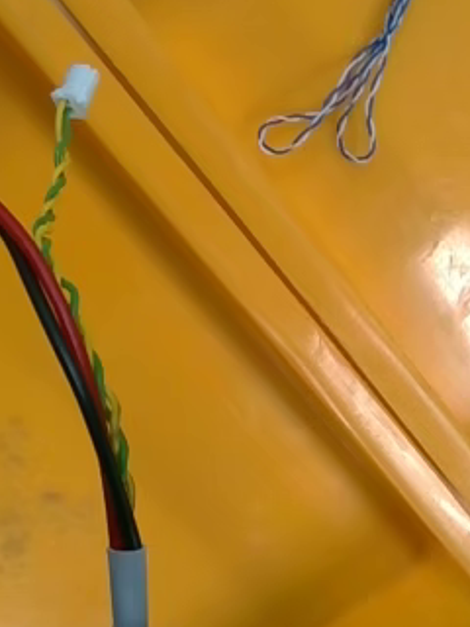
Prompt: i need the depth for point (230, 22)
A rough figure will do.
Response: 287 millimeters

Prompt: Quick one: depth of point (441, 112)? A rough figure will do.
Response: 313 millimeters

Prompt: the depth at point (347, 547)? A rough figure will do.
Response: 360 millimeters

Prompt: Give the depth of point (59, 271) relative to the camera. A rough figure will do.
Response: 299 millimeters

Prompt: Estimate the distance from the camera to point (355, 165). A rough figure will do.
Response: 312 millimeters

